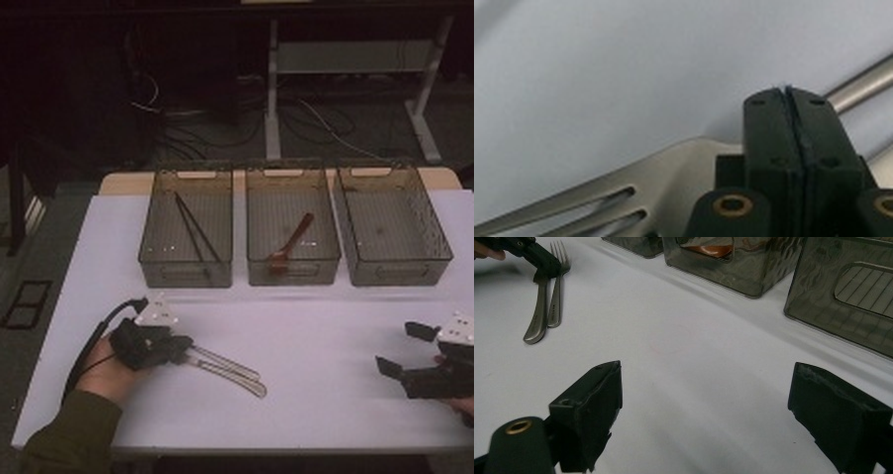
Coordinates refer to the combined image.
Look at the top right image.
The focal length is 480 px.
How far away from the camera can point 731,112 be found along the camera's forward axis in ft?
0.39

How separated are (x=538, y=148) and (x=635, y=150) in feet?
0.08

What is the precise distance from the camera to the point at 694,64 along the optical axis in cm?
12.3

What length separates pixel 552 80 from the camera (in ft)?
0.41

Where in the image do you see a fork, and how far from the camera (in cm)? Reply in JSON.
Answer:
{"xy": [604, 216], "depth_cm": 10.9}

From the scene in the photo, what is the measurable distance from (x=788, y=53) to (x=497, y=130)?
7.5 cm

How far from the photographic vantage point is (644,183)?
0.366 ft

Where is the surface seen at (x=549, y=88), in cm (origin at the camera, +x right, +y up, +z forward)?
(-3.3, 0.8, 12.5)

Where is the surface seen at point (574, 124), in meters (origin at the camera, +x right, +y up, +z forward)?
(-0.026, -0.001, 0.121)

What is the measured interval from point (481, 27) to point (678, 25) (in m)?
0.05

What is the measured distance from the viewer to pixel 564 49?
0.13 m

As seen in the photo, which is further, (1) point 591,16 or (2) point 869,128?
(1) point 591,16

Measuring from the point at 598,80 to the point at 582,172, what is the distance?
24 millimetres

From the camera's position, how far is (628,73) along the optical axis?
0.12 meters

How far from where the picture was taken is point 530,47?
0.428 feet

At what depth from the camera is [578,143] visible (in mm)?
119
